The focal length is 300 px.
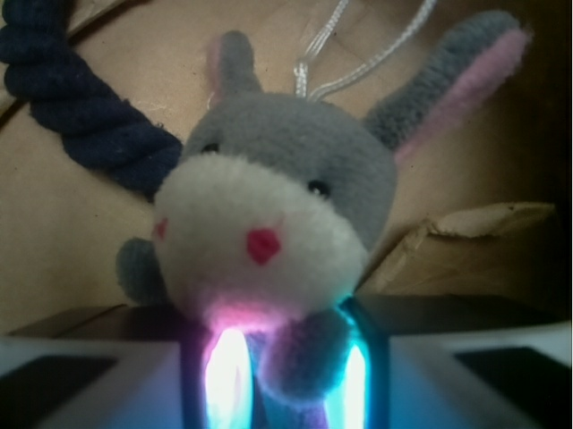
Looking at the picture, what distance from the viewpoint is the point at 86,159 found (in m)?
0.065

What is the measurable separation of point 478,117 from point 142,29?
9.5 centimetres

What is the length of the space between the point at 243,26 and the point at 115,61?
3.5cm

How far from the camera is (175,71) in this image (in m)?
0.076

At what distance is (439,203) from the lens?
8.0 centimetres

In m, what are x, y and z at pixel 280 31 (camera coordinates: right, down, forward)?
(0.002, -0.051, 0.079)

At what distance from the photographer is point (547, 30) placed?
61 millimetres

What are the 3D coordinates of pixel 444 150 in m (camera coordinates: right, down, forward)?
(0.048, -0.019, 0.080)

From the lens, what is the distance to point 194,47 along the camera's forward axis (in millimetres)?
77

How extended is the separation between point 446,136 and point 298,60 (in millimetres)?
46

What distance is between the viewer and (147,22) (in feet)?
0.247

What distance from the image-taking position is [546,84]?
68mm

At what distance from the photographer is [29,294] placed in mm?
72

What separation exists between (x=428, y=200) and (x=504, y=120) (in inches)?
1.24

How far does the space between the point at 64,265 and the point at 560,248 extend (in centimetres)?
13.9

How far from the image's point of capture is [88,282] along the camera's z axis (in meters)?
0.074

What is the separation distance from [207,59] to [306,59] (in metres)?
0.027

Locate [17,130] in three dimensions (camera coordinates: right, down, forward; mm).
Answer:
(-67, -23, 72)
